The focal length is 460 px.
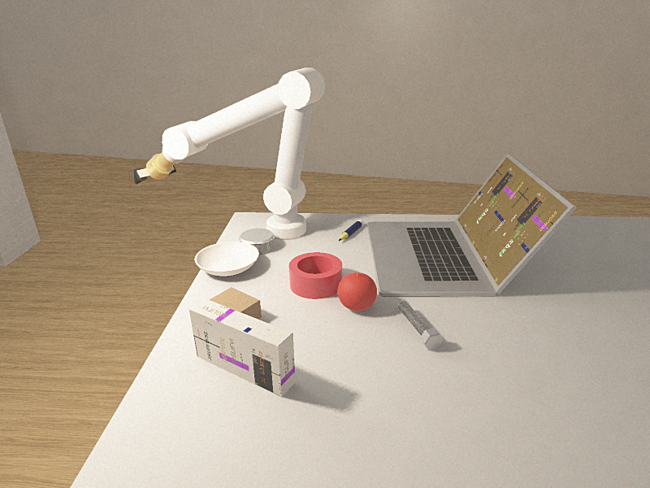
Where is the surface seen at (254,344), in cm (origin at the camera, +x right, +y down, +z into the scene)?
(-10.2, 14.6, 67.7)

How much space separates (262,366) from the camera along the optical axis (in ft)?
2.257

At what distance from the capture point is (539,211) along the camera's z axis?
3.019ft

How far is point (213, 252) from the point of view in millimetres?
1074

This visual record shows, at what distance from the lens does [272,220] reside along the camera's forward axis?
1.192 m

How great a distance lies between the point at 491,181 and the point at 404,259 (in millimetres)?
319

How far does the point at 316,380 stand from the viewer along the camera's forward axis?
72.3 centimetres

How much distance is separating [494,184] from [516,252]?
269mm

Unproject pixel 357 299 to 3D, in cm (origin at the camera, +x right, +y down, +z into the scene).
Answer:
(5.9, 10.2, 85.1)

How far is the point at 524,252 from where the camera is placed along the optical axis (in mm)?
901

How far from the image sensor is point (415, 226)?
1.206 m

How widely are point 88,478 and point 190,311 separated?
0.255 m

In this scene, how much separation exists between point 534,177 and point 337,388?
24.82 inches

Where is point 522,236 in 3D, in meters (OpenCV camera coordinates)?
(0.396, -0.015, 0.933)

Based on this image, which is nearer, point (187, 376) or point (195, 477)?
point (195, 477)

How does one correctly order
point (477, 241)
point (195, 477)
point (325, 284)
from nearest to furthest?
point (195, 477) < point (325, 284) < point (477, 241)

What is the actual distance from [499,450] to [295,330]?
381mm

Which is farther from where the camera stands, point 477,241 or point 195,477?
point 477,241

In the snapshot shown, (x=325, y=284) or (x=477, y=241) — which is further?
(x=477, y=241)

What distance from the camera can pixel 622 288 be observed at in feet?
3.120

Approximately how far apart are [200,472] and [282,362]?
173 mm

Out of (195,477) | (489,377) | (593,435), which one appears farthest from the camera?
(489,377)

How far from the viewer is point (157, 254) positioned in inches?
102.12
